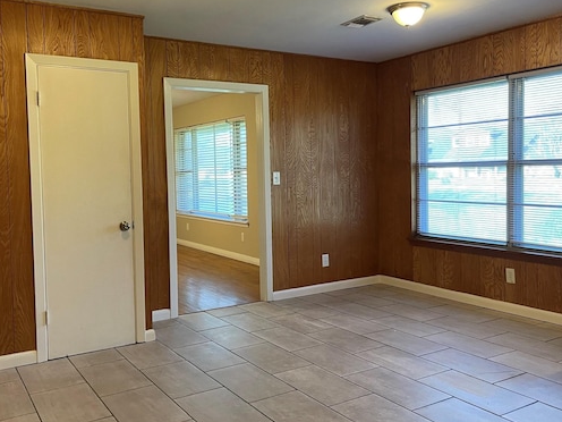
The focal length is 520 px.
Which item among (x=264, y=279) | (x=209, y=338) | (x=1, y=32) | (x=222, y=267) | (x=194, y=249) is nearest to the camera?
(x=1, y=32)

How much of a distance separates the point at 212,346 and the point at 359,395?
1.30m

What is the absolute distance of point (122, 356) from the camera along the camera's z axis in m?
3.63

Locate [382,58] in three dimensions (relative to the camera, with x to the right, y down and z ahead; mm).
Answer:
(1091, -1640, 5508)

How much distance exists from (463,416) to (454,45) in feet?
11.5

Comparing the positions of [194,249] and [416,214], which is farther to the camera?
[194,249]

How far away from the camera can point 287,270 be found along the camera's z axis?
529 centimetres

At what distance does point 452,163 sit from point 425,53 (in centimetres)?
116

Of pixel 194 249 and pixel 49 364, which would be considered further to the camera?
pixel 194 249

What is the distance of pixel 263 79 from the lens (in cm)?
505

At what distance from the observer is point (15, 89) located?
340 cm

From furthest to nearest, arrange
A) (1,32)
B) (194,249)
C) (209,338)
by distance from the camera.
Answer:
1. (194,249)
2. (209,338)
3. (1,32)

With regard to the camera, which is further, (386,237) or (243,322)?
(386,237)

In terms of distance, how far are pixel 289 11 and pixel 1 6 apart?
1948mm

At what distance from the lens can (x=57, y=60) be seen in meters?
3.51

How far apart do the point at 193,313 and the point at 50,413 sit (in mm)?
2042

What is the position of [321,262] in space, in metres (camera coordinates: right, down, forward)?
(0.43, 0.55, 5.52)

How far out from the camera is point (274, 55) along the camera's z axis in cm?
510

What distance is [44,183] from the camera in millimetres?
3511

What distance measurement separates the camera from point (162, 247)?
4.53 metres

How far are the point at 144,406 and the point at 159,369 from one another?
56cm

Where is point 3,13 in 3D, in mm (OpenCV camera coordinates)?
(-1826, -1303, 3344)

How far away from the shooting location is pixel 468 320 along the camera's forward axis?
438cm
